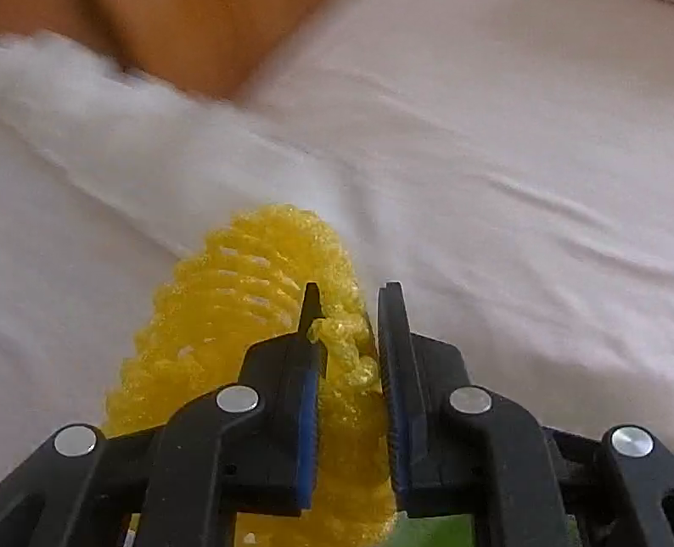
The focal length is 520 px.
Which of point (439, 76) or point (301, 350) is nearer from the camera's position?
point (301, 350)

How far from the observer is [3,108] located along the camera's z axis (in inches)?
15.13

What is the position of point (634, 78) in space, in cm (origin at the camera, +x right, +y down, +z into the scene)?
(50.3, -30.7, 72.9)

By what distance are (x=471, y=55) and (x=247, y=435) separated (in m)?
0.849

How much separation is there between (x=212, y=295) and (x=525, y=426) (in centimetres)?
7.9

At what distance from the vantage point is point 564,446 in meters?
0.075

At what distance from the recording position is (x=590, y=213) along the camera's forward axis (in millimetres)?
625

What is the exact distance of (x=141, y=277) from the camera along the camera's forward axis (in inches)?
11.10

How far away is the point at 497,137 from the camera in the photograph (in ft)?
2.317

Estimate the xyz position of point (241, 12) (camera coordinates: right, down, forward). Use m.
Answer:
(-0.153, -0.400, 0.729)

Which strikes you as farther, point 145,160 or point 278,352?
point 145,160

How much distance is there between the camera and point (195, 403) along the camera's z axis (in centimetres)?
8.2

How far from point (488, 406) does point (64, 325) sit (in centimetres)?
26.7

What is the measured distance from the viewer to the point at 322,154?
72.8 centimetres

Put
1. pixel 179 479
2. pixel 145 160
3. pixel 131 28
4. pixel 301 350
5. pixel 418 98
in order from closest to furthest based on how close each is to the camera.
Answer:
pixel 179 479, pixel 301 350, pixel 145 160, pixel 131 28, pixel 418 98

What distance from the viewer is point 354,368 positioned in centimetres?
10.2

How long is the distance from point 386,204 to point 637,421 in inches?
16.20

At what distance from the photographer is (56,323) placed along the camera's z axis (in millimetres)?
276

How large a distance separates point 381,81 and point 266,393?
2.551 feet

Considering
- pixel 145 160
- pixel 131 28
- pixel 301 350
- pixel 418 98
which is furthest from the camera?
pixel 418 98

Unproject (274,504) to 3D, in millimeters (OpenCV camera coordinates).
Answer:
(-9, 34, 70)

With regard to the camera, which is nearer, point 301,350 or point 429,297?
point 301,350

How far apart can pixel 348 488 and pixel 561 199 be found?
0.631 m
